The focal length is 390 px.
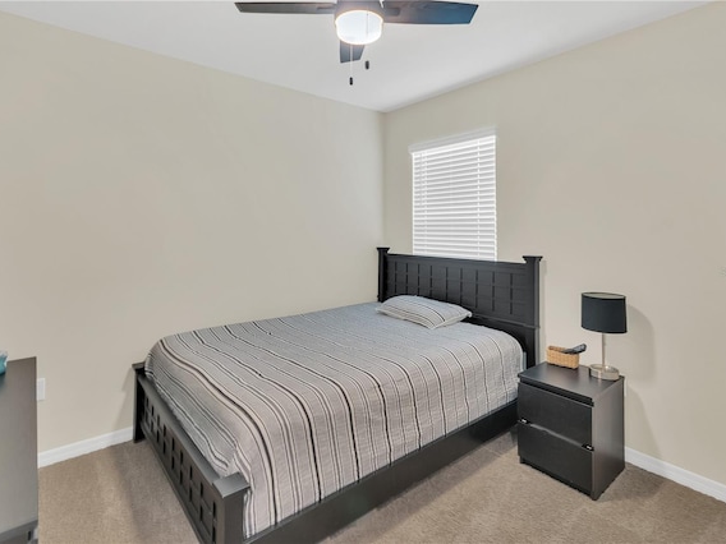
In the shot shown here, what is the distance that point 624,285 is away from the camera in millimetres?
2500

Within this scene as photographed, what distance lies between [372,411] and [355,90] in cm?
272

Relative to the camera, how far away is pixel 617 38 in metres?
2.48

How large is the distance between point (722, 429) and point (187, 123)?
3856 millimetres

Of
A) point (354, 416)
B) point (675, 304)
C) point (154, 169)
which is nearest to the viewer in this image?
point (354, 416)

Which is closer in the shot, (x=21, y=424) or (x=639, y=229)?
(x=21, y=424)

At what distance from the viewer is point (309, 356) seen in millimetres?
2292

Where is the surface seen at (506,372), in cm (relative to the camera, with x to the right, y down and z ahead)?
(98, 69, 270)

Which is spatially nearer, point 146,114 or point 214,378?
point 214,378

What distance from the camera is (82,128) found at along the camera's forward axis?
2467mm

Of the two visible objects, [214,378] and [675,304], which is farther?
[675,304]

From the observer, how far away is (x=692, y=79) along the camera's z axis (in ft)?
7.28

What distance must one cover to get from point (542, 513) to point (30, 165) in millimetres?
3475

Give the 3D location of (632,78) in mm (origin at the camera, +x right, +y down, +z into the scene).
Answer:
(1649, -1188, 2433)

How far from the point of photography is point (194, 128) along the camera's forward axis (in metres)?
2.89

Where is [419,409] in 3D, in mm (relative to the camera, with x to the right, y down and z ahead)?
(305, 742, 2121)

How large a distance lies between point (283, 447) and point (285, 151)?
100 inches

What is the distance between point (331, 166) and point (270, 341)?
1875mm

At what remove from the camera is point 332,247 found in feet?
12.4

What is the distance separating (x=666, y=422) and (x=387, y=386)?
5.71ft

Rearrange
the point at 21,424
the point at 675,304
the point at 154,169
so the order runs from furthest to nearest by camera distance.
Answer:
the point at 154,169
the point at 675,304
the point at 21,424

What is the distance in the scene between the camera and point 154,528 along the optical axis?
1.88 metres

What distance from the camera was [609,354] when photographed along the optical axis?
8.43ft
